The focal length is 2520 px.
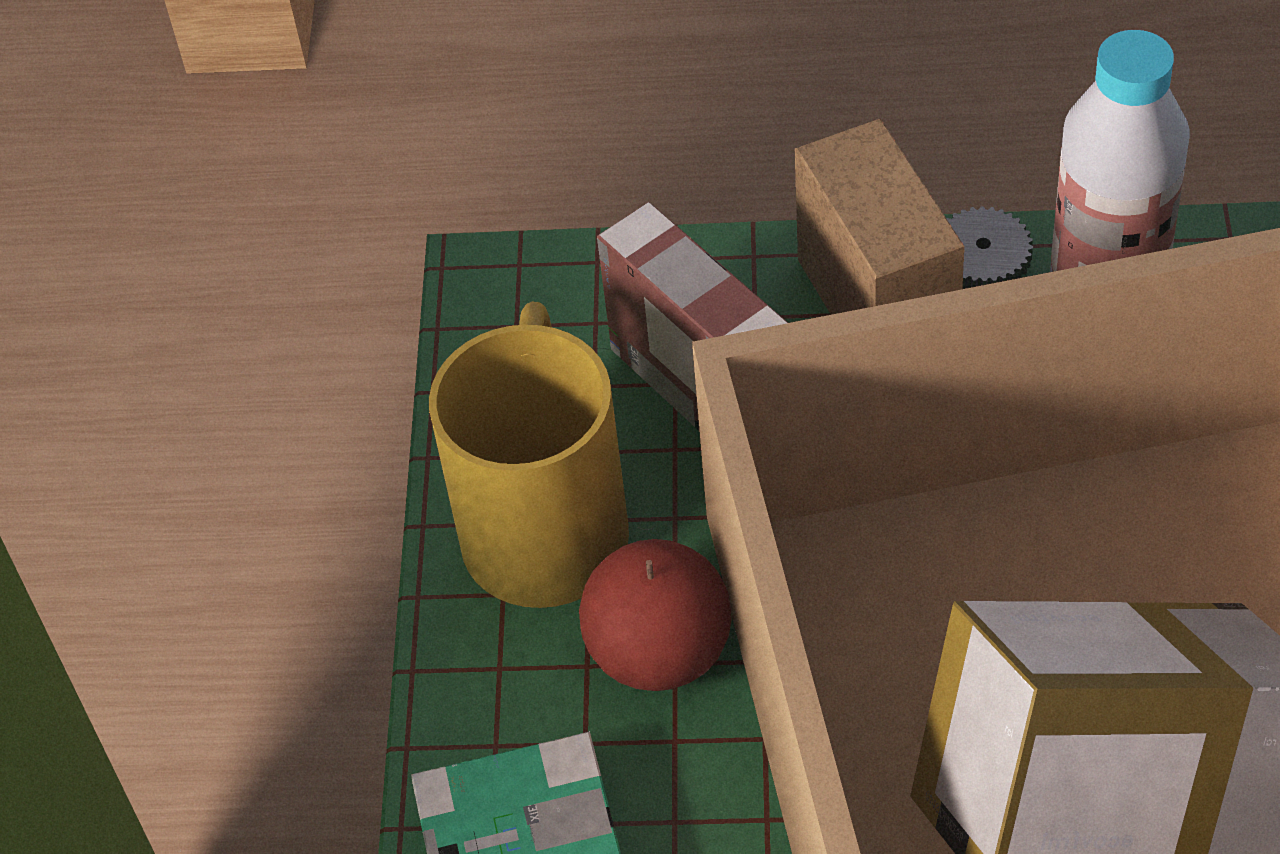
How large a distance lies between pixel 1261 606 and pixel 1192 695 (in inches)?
7.52

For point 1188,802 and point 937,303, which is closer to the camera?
point 1188,802

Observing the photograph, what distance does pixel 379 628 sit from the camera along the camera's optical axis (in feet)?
6.32

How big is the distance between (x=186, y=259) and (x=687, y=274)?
1.20m

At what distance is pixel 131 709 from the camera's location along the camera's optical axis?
1.90m

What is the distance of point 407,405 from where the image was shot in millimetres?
2052

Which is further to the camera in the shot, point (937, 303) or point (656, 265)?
point (656, 265)

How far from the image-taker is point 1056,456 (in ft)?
3.48

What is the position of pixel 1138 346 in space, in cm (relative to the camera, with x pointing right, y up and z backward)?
(20.0, 3.2, -100.9)

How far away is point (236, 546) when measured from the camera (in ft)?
6.50

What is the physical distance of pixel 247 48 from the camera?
2265 mm

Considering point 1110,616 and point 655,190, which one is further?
point 655,190

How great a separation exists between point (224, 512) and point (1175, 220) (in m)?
1.09

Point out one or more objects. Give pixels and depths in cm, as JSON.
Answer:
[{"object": "bottle", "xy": [1121, 157], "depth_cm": 102.7}, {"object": "gear", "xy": [992, 246], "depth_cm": 113.3}]

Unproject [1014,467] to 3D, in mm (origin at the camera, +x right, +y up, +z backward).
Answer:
(158, -17, -1060)

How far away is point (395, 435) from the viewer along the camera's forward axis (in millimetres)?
2034

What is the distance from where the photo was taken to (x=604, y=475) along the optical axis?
999 mm

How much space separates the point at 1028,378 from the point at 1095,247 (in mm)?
90
